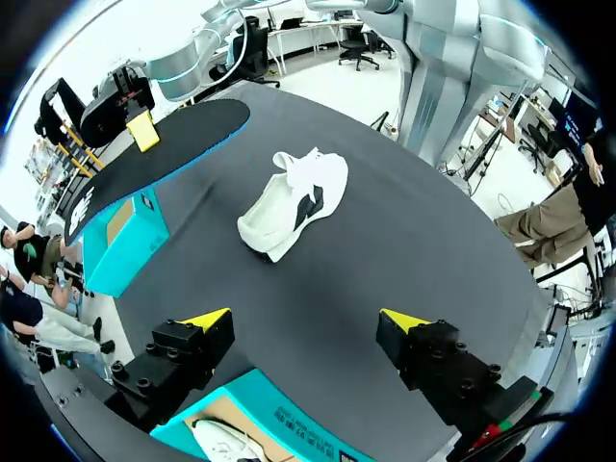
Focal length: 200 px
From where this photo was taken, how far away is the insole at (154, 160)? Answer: It's 134 mm away.
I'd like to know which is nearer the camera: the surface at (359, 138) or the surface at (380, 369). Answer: The surface at (380, 369) sits closer.
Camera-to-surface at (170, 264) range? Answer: Around 433 mm.
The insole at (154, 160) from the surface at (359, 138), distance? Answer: Just about 541 mm.
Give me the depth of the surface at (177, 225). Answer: 478 mm.
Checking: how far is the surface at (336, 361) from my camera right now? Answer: The depth is 323 mm.
